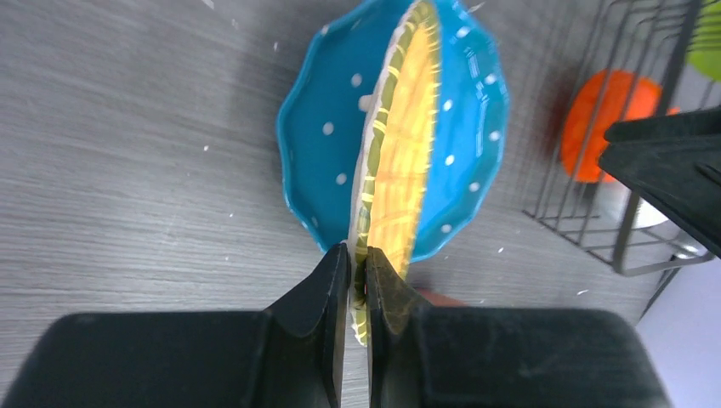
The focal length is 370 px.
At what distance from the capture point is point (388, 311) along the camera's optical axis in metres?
0.077

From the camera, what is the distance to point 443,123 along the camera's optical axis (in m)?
0.287

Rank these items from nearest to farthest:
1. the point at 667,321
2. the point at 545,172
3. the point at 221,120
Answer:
the point at 221,120, the point at 545,172, the point at 667,321

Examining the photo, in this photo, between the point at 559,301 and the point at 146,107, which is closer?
the point at 146,107

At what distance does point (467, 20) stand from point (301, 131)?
0.138 metres

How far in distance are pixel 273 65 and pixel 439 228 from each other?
182mm

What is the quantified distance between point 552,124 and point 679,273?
57.8 cm

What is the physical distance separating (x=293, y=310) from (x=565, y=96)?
391 millimetres

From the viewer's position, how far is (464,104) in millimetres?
291

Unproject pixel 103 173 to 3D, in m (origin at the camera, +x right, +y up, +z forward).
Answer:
(-0.137, 0.017, 0.194)

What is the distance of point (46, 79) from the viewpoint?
171mm

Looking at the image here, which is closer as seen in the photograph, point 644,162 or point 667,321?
point 644,162

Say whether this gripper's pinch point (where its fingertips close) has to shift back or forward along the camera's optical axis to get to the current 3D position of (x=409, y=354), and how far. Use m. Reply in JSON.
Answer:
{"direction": "back", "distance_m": 0.108}

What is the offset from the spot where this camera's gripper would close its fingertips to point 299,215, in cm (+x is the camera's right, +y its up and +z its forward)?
(-3.5, 1.2, 8.1)

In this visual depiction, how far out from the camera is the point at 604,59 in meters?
0.383

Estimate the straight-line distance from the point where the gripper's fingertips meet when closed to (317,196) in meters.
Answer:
0.105

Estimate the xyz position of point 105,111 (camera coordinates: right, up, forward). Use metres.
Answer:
(-0.130, 0.048, 0.186)

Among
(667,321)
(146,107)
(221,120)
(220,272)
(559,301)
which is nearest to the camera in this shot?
(146,107)

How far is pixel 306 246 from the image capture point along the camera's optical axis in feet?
0.891

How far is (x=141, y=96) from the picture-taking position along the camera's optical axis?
0.191m

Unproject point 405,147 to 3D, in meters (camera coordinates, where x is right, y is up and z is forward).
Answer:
(0.022, 0.028, 0.180)

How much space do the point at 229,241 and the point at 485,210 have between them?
0.793 ft

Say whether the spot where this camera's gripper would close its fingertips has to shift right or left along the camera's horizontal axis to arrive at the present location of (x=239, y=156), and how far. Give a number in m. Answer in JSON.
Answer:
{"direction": "left", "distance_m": 0.072}

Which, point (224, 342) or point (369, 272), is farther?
point (369, 272)

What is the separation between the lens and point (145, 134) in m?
0.198

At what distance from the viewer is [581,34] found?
352 mm

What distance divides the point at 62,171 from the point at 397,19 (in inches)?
8.26
